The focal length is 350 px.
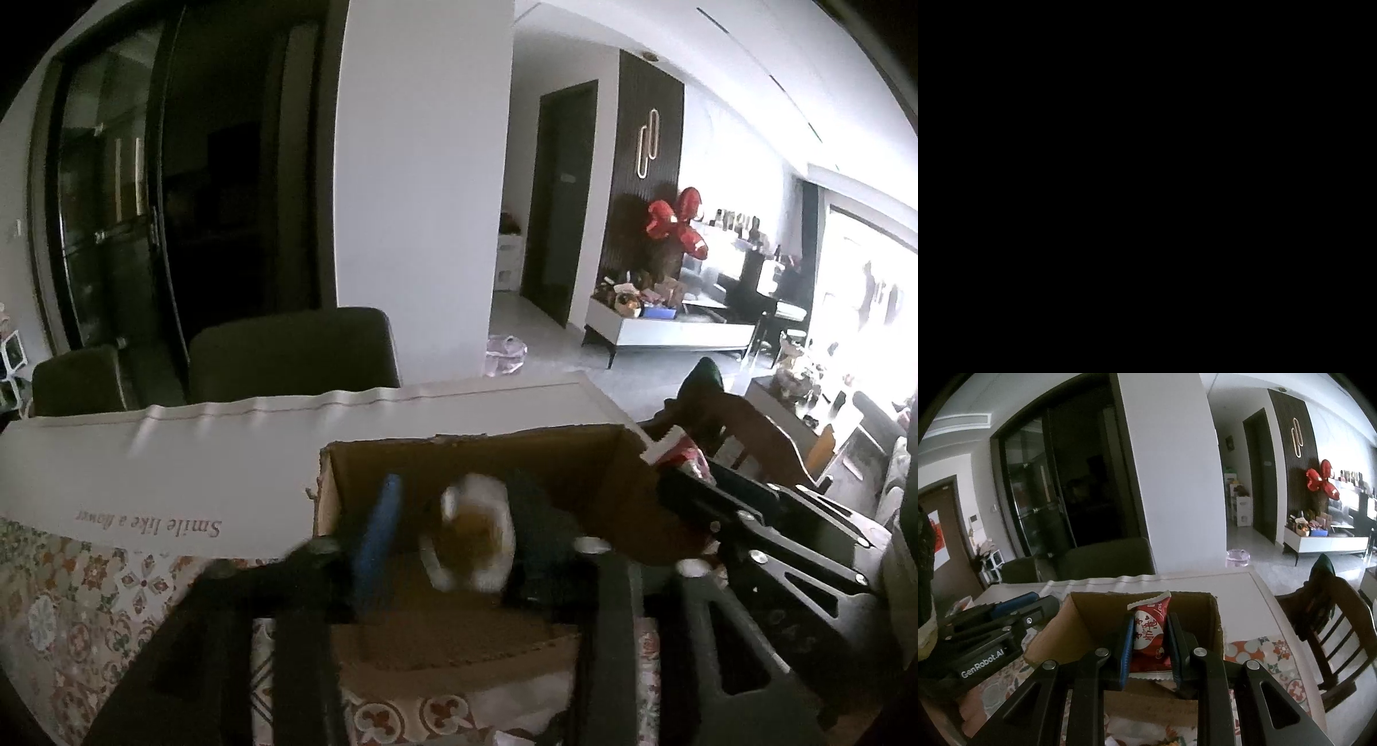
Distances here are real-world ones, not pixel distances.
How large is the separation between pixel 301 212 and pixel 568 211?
2245mm

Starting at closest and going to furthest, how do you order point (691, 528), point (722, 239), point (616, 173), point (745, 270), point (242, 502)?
point (691, 528), point (242, 502), point (616, 173), point (722, 239), point (745, 270)

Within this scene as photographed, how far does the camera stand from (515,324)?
2.764 metres

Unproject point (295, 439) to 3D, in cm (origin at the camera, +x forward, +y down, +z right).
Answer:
(43.7, 6.6, -21.3)

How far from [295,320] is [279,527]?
34.6cm

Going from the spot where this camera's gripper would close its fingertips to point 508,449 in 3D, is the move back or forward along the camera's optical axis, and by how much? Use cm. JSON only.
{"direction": "forward", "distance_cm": 11.2}

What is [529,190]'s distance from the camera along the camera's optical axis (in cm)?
294.5

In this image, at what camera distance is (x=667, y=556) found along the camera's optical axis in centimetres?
19.9

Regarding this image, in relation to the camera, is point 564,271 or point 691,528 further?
point 564,271

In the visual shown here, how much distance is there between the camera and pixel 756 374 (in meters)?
2.446

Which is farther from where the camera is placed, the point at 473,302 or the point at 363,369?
the point at 473,302

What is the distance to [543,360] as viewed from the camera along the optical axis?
7.441 feet

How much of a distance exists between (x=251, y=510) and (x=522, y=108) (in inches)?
151.11

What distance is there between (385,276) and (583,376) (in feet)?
2.738

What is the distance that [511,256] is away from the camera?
3.266m

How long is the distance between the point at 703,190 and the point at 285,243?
2.954 metres

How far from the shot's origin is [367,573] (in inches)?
2.84

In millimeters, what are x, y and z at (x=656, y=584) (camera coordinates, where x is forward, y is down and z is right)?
(60, 43, 45)

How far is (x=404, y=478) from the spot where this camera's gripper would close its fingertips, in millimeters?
116

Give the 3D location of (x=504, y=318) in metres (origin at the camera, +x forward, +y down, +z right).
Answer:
(2.855, -0.594, 0.402)

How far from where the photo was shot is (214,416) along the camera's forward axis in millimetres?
458

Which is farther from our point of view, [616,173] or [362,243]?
[616,173]

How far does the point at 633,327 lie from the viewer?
204.7 centimetres

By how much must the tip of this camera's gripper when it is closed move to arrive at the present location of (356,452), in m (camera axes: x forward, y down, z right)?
(0.089, 0.005, -0.064)

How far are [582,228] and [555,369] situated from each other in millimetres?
1184

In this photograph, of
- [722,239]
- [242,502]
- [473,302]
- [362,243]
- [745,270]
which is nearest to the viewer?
[242,502]

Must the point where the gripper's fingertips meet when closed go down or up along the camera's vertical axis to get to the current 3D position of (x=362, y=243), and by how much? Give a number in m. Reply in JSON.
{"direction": "up", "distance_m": 0.536}
